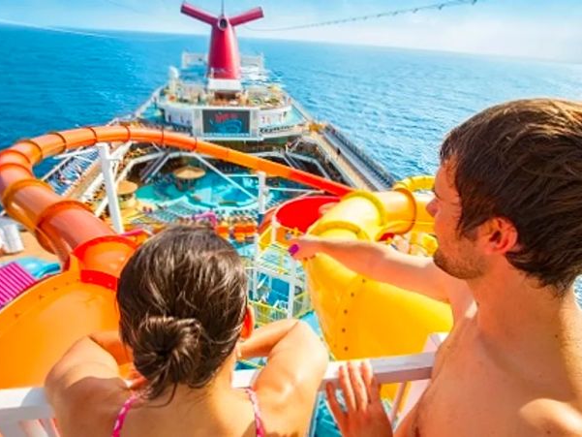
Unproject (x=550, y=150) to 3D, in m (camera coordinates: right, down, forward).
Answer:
(0.64, -0.17, 0.97)

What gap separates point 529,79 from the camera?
193ft

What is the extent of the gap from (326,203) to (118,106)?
135 feet

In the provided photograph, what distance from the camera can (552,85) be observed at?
35.7 m

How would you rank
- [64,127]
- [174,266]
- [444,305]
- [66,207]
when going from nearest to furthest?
1. [174,266]
2. [444,305]
3. [66,207]
4. [64,127]

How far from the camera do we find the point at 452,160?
1170mm

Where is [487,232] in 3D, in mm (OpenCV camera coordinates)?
(551, 38, 1106)

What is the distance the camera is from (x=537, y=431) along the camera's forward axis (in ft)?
3.19

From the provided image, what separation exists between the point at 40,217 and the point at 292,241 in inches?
84.1

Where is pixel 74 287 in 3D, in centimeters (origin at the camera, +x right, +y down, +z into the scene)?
(-118, 38, 212)

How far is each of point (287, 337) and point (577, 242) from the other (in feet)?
3.05

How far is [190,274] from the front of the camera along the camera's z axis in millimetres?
927

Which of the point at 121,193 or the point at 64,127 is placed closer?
the point at 121,193

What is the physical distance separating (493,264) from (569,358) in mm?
299

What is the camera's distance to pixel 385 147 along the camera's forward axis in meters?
26.2

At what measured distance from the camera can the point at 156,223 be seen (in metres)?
13.4

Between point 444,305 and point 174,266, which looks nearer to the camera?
point 174,266

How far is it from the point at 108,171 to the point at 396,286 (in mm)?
5510

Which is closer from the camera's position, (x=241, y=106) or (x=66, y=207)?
(x=66, y=207)

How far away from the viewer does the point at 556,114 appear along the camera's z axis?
0.99 m

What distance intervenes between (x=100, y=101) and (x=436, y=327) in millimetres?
47441

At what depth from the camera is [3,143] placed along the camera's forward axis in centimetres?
2688

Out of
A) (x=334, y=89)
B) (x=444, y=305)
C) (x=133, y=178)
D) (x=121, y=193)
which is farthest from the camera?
(x=334, y=89)
